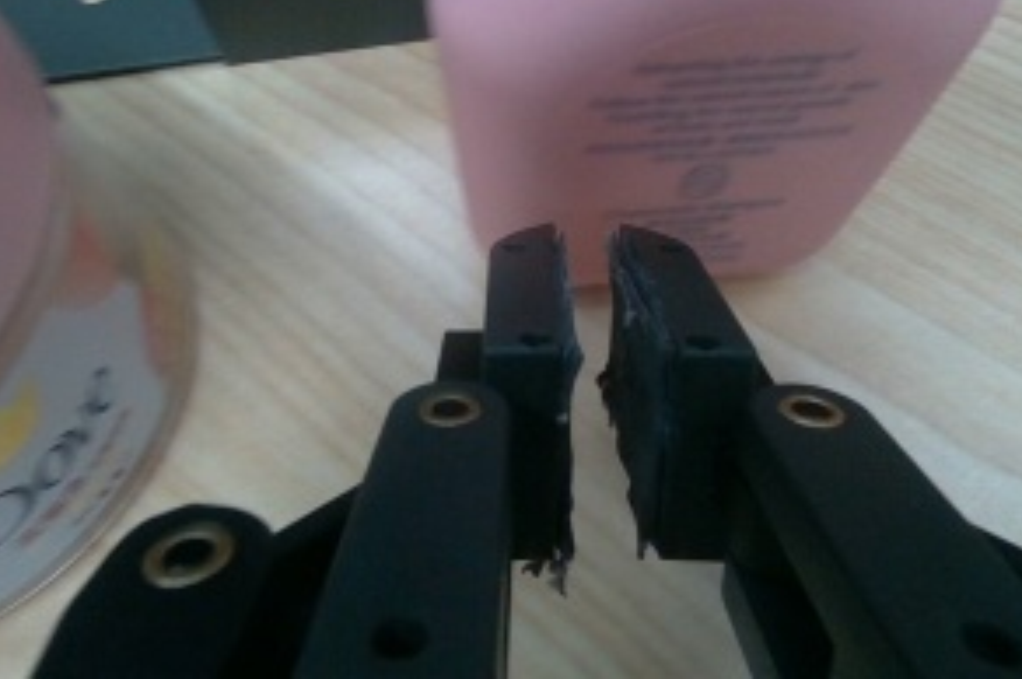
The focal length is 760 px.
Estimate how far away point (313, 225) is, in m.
0.151
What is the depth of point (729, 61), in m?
0.085
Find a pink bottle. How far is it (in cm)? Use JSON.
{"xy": [715, 1], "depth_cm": 7.8}
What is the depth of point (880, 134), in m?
0.100
